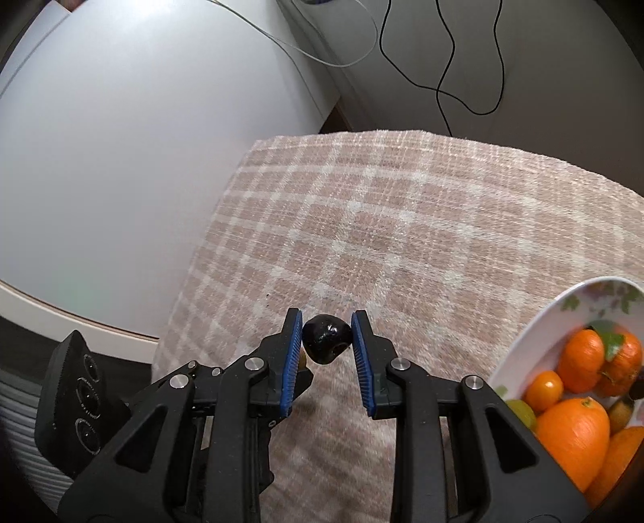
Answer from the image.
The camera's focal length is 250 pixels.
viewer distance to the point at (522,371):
9.2 cm
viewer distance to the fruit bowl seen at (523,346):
9.3 cm
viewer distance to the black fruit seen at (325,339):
11.9 cm
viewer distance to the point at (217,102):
29.5 cm
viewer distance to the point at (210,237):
30.0 cm
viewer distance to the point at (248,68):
31.1 cm
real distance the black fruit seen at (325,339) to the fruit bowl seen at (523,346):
10.8 cm
